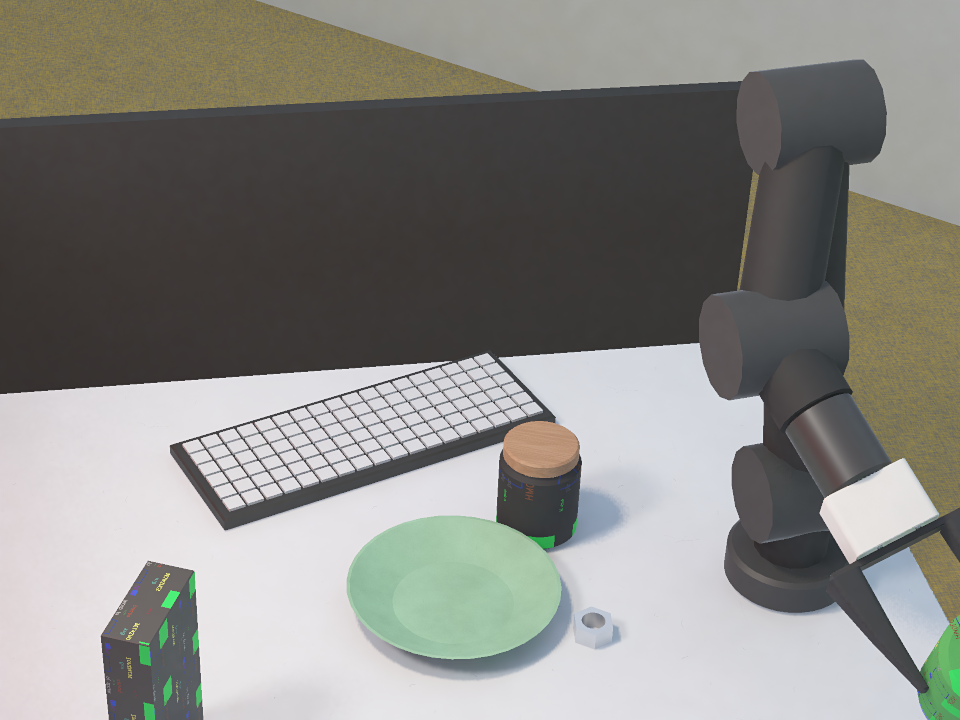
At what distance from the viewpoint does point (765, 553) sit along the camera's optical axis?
5.872ft

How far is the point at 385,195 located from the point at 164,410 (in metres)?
0.384

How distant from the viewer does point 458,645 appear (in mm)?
1729

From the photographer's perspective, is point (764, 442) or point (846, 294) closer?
point (764, 442)

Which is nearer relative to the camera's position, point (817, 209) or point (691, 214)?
point (817, 209)

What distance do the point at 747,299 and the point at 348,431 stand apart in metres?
0.511

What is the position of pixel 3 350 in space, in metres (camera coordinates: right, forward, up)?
(-0.535, 2.248, 0.011)

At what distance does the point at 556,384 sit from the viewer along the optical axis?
2.060 m

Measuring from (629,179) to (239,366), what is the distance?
49.8 cm

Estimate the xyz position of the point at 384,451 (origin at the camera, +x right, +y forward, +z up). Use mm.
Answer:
(-92, 1930, -88)

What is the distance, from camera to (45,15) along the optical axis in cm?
472.5

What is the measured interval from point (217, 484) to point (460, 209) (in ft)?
1.700

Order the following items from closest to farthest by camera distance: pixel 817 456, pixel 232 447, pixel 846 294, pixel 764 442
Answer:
pixel 817 456 → pixel 764 442 → pixel 232 447 → pixel 846 294

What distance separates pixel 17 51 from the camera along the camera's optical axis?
4.568m

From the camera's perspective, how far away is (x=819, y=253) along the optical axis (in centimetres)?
160.9

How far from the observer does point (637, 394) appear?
6.728 feet

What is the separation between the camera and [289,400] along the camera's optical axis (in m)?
2.020
